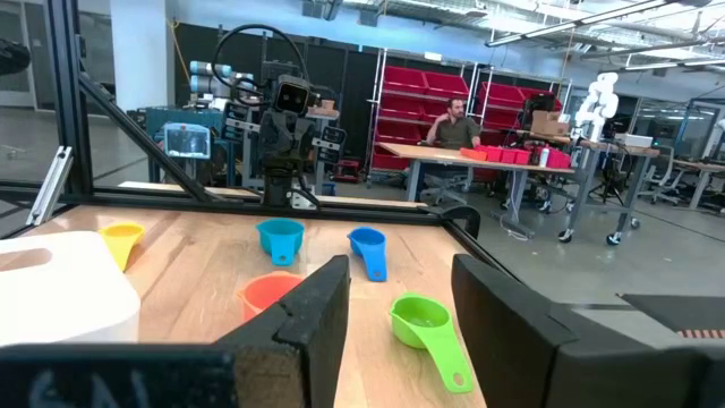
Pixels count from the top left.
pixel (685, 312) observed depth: 2.3 m
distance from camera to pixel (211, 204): 0.7 m
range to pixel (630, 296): 2.5 m
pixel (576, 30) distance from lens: 4.5 m
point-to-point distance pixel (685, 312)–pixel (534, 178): 1.8 m
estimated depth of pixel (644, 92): 4.9 m
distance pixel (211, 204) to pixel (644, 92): 6.1 m
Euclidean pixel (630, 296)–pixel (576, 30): 3.5 m
